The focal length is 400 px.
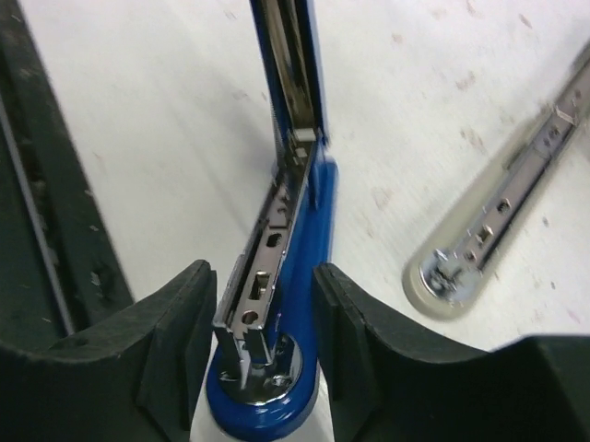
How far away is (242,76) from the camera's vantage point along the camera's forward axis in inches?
10.77

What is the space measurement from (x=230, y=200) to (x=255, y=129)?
0.054 metres

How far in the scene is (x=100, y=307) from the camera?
0.198m

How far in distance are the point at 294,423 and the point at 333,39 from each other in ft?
0.853

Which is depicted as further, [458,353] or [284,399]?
[284,399]

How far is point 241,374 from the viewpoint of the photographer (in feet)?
0.482

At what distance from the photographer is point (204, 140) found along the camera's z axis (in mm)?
246

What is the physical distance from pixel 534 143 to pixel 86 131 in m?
0.265

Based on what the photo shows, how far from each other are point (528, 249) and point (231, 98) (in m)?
0.200

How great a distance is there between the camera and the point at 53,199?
8.89 inches

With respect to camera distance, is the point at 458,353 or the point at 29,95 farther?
the point at 29,95

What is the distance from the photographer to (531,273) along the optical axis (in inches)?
8.73

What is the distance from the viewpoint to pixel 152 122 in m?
0.249

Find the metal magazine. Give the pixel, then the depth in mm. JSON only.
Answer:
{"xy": [270, 239], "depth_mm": 160}

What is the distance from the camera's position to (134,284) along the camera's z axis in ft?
0.655

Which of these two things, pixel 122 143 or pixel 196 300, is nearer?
pixel 196 300

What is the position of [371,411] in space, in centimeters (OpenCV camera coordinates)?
(1.4, 3.6, 7.7)

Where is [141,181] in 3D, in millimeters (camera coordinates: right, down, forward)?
(-90, -23, 228)
